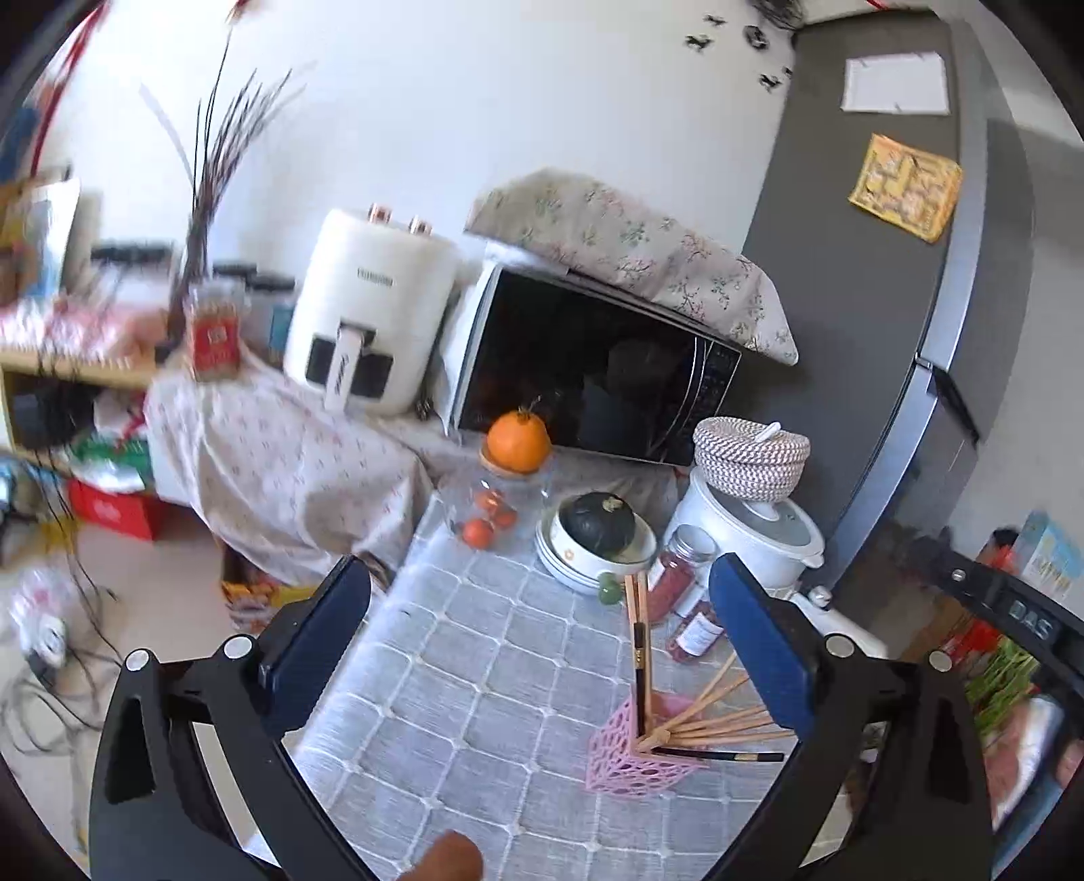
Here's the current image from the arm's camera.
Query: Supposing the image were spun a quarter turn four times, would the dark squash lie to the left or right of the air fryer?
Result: right
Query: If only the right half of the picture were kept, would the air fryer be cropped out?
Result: yes
